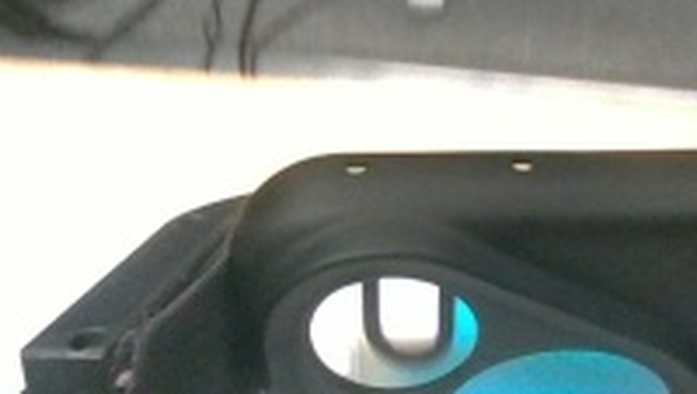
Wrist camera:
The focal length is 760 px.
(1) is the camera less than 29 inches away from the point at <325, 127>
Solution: Yes
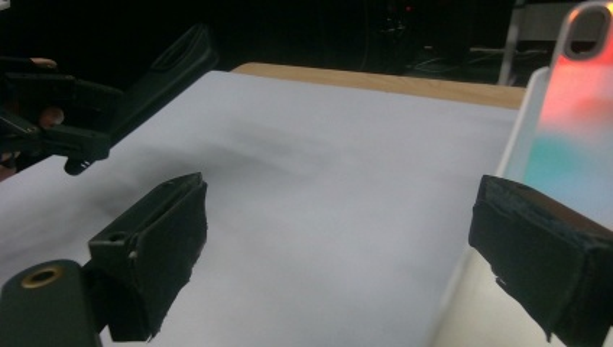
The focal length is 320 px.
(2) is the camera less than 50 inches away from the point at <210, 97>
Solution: Yes
